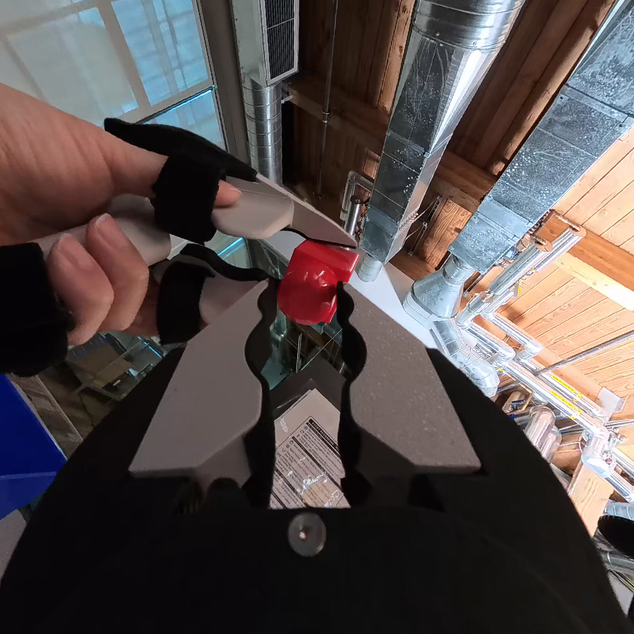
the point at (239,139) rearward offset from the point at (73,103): 122 cm
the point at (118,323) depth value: 13 cm
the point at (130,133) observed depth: 15 cm
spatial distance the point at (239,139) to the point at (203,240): 394 cm
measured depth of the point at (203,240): 15 cm
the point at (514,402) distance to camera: 364 cm
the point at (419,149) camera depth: 192 cm
